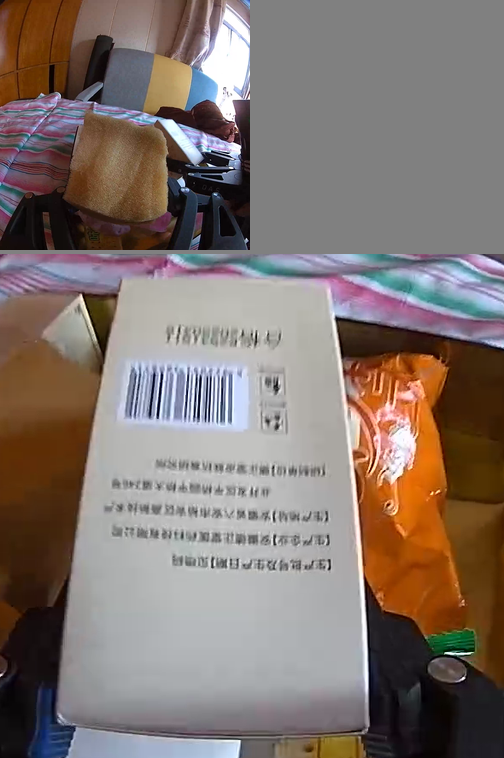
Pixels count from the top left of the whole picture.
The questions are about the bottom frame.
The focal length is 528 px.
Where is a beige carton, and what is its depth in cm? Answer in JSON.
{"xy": [216, 512], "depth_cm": 8.9}
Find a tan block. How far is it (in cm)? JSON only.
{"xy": [0, 460], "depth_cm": 14.1}
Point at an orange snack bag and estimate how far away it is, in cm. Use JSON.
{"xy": [402, 495], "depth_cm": 14.9}
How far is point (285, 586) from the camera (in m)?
0.082
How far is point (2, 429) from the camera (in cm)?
14.7
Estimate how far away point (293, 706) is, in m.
0.071
